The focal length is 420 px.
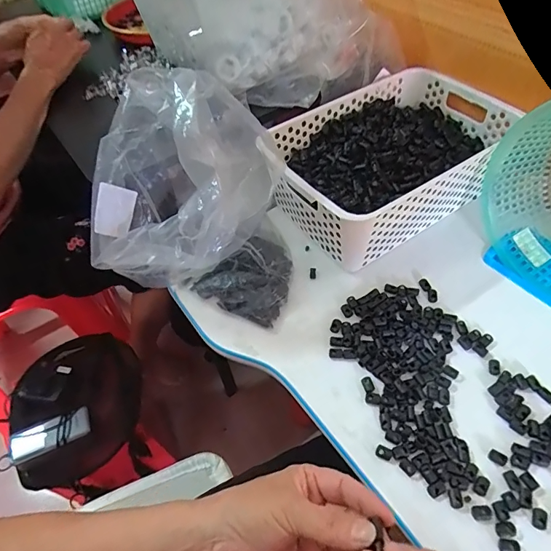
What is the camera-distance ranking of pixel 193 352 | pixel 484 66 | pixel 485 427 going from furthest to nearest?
pixel 193 352, pixel 484 66, pixel 485 427

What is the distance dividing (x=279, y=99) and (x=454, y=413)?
1.582 ft

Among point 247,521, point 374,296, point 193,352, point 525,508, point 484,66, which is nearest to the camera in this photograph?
point 247,521

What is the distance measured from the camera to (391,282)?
0.527m

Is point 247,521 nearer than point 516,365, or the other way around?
point 247,521

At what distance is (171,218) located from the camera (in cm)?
44.2

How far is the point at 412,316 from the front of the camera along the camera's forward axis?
0.489m

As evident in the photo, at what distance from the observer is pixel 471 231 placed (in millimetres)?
577

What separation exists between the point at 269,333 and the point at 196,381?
2.370ft

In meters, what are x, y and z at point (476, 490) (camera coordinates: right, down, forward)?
(0.177, 0.190, 0.375)

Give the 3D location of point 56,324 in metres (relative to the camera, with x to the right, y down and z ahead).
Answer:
(-0.662, 0.147, 1.285)

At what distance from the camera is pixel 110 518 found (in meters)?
0.304

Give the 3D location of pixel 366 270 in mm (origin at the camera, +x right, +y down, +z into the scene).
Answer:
(116, -6, 539)

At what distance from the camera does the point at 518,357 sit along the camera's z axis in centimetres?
45.3

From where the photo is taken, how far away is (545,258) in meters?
0.545

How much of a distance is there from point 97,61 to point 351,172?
58.2cm

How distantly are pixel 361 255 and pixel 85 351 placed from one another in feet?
1.918

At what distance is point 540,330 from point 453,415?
0.154 meters

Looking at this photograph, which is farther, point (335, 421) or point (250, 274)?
point (250, 274)

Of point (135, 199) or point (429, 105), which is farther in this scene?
point (429, 105)

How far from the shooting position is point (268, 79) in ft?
2.132

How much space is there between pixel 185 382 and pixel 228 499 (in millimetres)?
895

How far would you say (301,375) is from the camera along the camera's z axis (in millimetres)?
458
